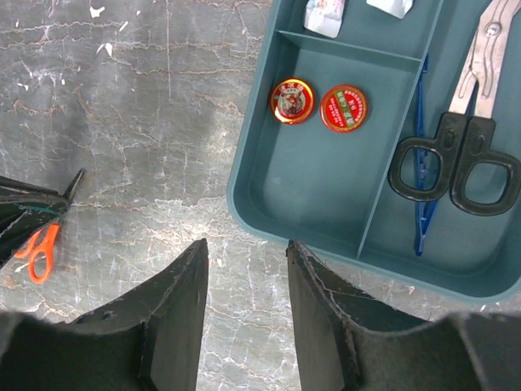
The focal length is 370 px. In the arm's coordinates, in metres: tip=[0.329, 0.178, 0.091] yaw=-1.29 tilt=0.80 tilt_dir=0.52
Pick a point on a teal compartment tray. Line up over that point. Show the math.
Teal compartment tray: at (312, 195)
Going straight down, the gripper lands at: (276, 221)
Gap right in the picture ~ 0.019 m
Gap up in the picture ~ 0.014 m
Picture right, in the arm's axes = (cos(yaw), sin(yaw)) = (cos(-1.29), sin(-1.29)) = (0.277, -0.961)
Picture up, in the arm's axes = (-sin(yaw), cos(yaw)) = (0.961, 0.277)
Move = gap right * picture right + gap up * picture up = 0.019 * (0.277, -0.961) + 0.014 * (0.961, 0.277) = (0.019, -0.014) m
Goal = tip + move = (0.329, 0.178) + (0.019, -0.014) = (0.348, 0.164) m
Length of the move = sqrt(0.019**2 + (-0.014)**2) = 0.024 m
Already lined up (within 0.02 m)? 0.024 >= 0.02, so no
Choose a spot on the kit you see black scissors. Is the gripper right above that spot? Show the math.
Kit you see black scissors: at (459, 145)
Going straight down, the gripper lands at: (276, 221)
Gap right in the picture ~ 0.094 m
Gap up in the picture ~ 0.043 m
Picture right, in the arm's axes = (cos(yaw), sin(yaw)) = (cos(-1.29), sin(-1.29)) = (0.277, -0.961)
Picture up, in the arm's axes = (-sin(yaw), cos(yaw)) = (0.961, 0.277)
Move = gap right * picture right + gap up * picture up = 0.094 * (0.277, -0.961) + 0.043 * (0.961, 0.277) = (0.067, -0.078) m
Goal = tip + move = (0.329, 0.178) + (0.067, -0.078) = (0.396, 0.100) m
Length of the move = sqrt(0.067**2 + (-0.078)**2) = 0.103 m
Lined up (within 0.02 m)? 0.103 >= 0.02, so no
